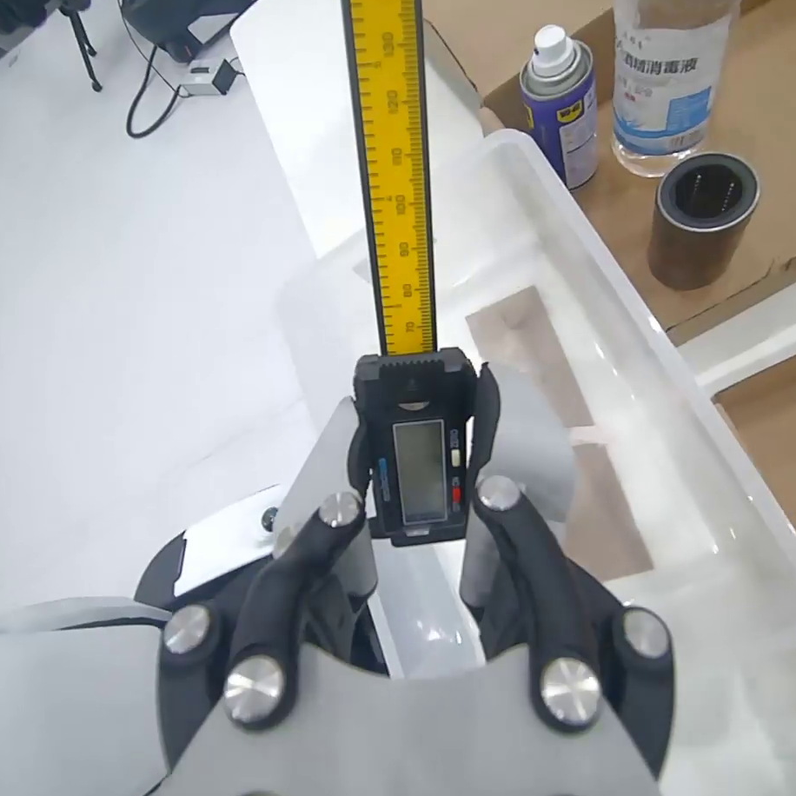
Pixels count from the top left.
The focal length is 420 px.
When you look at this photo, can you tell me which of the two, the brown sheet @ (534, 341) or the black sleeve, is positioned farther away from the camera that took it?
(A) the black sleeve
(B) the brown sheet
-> B
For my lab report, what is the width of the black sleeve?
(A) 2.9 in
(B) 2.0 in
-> B
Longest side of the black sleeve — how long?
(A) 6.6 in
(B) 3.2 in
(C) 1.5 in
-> B
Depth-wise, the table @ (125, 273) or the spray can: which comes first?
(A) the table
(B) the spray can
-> B
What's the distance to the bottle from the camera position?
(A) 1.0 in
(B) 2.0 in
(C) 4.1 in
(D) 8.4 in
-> D
